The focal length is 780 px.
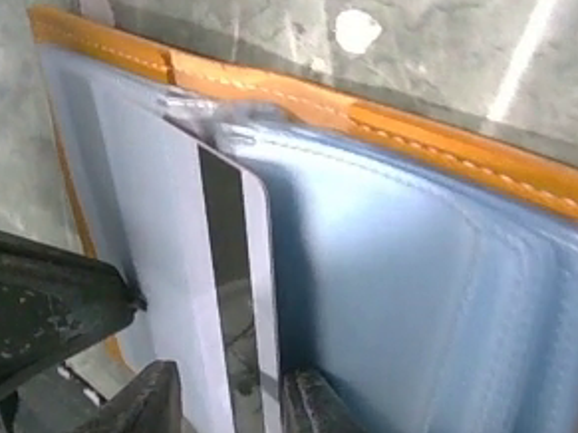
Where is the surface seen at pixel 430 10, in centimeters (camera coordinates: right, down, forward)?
(1.8, -2.7, 10.5)

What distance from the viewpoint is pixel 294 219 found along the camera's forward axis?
12.7cm

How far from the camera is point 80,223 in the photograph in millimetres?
201

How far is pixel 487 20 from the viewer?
0.099 metres

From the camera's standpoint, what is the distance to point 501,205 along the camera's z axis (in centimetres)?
9.7

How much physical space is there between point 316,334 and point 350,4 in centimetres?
5.4

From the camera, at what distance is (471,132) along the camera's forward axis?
10.6 centimetres

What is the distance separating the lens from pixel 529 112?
0.099 meters

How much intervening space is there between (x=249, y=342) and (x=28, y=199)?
13.0 cm

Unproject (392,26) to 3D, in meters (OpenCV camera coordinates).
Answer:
(0.014, -0.026, 0.111)

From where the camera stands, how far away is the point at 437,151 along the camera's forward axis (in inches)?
4.21

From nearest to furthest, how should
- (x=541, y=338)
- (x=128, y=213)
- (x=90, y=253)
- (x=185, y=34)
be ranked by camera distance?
1. (x=541, y=338)
2. (x=185, y=34)
3. (x=128, y=213)
4. (x=90, y=253)

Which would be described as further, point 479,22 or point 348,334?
point 348,334

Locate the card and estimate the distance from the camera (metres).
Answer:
(209,261), 0.149 metres

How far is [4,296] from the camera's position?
17.2 cm

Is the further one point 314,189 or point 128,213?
point 128,213

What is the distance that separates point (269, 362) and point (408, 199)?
0.051 metres

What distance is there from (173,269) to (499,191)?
8.4cm
